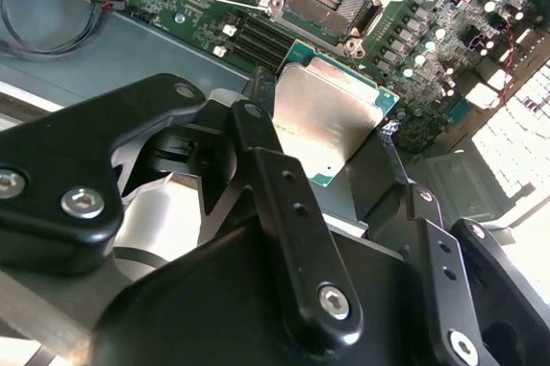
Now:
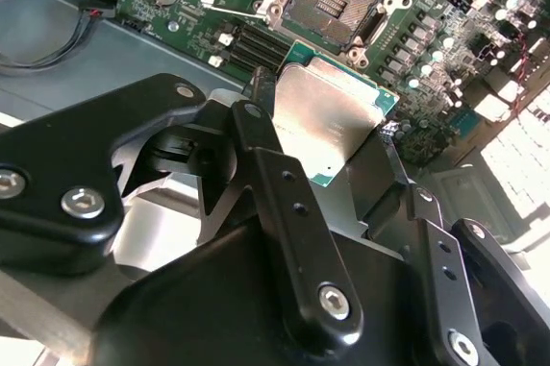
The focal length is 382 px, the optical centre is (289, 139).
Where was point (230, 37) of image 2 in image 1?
[233, 28]
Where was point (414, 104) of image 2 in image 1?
[409, 93]
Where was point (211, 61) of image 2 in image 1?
[215, 52]
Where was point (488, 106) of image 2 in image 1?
[479, 94]
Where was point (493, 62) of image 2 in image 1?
[483, 53]
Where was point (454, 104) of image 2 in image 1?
[446, 93]
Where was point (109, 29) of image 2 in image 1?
[119, 20]
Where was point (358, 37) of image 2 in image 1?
[354, 29]
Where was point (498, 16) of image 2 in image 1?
[487, 9]
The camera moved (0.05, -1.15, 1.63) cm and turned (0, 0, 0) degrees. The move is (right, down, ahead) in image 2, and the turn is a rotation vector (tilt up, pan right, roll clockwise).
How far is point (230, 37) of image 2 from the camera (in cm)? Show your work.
Same point in image 1: (233, 28)
Lens distortion: small
Without the rotation = (233, 28) rotated by (0, 0, 0) degrees = (233, 28)
Disparity in y = 28 - 37 = -9 px, too small to triangulate
Depth by eye ~ 28.5 cm
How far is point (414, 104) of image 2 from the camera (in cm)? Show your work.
Same point in image 1: (409, 93)
Lens distortion: small
Without the rotation = (409, 93) rotated by (0, 0, 0) degrees = (409, 93)
Disparity in y = 93 - 104 = -11 px
Pixels from centre = 93 - 139 = -46 px
Depth = (focal length * move down - pixels from centre * move ahead) / disparity = (382 * (-1.15) - (-46) * 1.63) / (-11) = (-439.3 - (-74.98)) / (-11) = -364.32 / (-11) = 33.1 cm
